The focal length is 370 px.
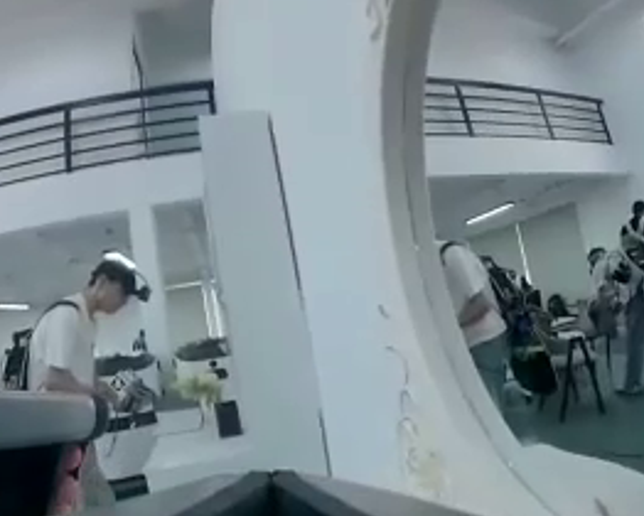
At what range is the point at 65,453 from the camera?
0.17 m

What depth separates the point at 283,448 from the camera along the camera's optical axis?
1122 mm

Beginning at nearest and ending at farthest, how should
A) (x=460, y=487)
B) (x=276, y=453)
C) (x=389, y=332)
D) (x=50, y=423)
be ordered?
(x=50, y=423), (x=460, y=487), (x=389, y=332), (x=276, y=453)

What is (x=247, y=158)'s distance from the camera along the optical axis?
1243 mm

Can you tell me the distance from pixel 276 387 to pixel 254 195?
0.64m

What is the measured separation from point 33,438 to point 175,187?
129.97 inches

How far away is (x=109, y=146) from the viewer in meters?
3.14

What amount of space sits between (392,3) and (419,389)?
0.47m

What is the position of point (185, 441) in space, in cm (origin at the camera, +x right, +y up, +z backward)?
(-51.4, -70.3, -125.9)

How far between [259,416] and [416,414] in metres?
0.78

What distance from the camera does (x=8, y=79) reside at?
2.99 metres

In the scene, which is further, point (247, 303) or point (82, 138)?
point (82, 138)

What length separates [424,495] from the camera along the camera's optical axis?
464 millimetres

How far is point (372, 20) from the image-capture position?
1.393ft

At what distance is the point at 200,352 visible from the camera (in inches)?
93.23

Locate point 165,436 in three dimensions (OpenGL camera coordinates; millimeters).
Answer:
(-632, -733, -1336)

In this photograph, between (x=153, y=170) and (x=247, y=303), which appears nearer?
(x=247, y=303)

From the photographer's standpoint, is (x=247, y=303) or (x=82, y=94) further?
(x=82, y=94)

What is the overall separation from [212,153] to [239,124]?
0.489 feet

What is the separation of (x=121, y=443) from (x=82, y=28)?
4.20 m

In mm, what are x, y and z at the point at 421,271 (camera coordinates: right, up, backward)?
(128, -16, -475)

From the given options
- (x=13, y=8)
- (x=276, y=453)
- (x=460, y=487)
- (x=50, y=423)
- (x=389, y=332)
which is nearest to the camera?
(x=50, y=423)

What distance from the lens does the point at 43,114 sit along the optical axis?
118.00 inches
